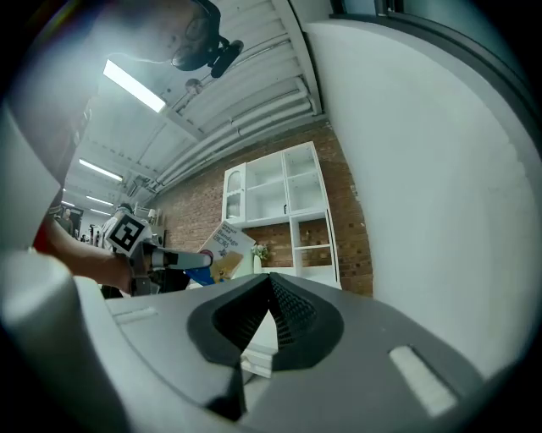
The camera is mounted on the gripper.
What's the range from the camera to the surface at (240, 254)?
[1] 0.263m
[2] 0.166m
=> [1]
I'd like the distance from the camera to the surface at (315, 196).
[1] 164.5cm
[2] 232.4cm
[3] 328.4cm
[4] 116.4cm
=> [4]
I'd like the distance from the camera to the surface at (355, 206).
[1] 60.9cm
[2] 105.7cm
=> [2]
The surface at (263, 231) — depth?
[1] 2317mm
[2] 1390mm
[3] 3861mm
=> [2]
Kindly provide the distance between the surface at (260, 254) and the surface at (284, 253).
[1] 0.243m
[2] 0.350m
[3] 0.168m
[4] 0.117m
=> [1]
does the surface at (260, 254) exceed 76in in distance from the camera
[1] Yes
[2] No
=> [2]
